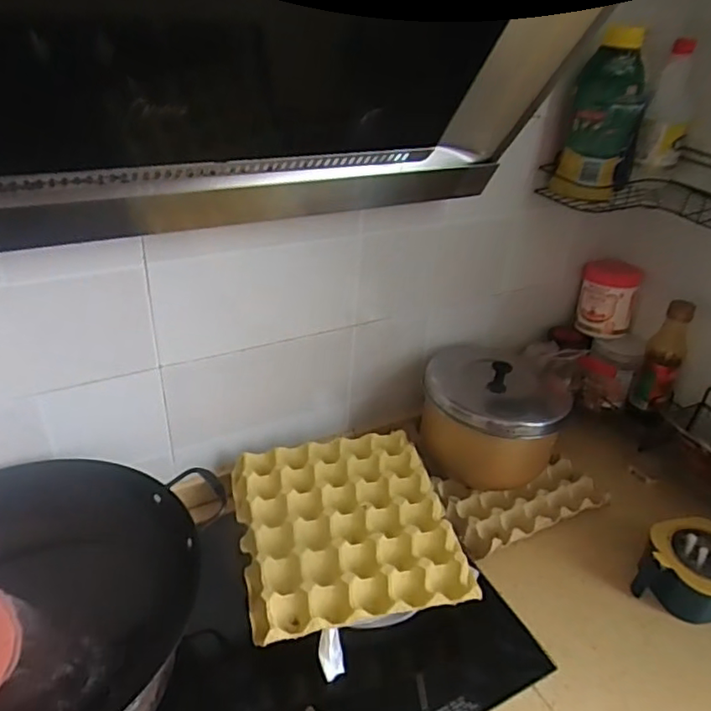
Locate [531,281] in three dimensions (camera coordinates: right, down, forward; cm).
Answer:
(32.6, -13.7, 107.4)

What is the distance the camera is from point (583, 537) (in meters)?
0.940

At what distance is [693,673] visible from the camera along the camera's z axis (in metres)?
0.756

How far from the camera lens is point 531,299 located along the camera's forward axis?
110.2 centimetres

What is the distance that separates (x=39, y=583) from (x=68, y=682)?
0.135 metres

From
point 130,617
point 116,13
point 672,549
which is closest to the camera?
point 130,617

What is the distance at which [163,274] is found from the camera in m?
0.739

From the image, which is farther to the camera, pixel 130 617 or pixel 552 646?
pixel 552 646

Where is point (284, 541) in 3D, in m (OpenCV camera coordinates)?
(-0.098, 0.257, 0.804)

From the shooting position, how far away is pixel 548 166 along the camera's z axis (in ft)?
3.053

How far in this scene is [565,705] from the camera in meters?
0.717

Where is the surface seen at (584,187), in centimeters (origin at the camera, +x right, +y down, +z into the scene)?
(35.7, -26.2, 90.5)

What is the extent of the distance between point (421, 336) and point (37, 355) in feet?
1.971

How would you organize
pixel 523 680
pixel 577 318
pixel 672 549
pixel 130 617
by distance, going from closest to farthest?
pixel 130 617 → pixel 523 680 → pixel 672 549 → pixel 577 318

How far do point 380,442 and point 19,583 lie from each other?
0.525 meters

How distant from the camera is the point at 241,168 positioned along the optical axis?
1.928ft

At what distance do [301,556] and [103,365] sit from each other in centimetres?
35.9

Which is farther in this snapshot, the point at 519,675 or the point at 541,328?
the point at 541,328

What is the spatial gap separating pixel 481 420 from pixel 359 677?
40.8cm

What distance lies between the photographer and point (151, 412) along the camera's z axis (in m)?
0.837

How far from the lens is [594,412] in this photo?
1.123 m

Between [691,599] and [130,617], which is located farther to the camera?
[691,599]

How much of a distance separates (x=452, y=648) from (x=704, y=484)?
18.68 inches
